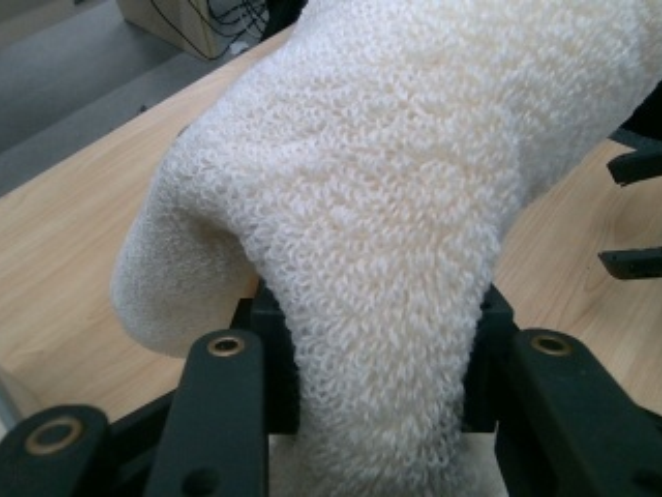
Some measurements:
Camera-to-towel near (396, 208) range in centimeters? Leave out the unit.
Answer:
7.7
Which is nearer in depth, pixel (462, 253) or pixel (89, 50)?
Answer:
pixel (462, 253)
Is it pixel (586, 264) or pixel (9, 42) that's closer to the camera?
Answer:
pixel (586, 264)
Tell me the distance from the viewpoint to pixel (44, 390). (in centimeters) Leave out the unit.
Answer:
31.2
